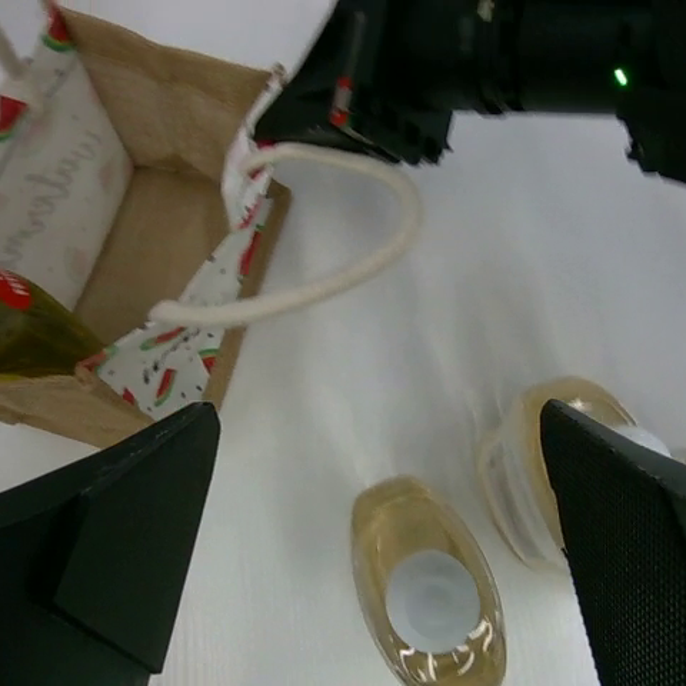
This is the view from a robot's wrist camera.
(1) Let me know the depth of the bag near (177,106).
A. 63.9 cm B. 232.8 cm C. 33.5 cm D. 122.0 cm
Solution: C
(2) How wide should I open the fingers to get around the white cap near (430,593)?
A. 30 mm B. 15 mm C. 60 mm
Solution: A
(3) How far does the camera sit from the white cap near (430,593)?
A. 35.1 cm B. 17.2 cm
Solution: B
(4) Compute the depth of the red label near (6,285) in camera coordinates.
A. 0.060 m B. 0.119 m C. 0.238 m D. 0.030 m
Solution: C
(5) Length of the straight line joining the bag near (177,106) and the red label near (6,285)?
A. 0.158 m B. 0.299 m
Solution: A
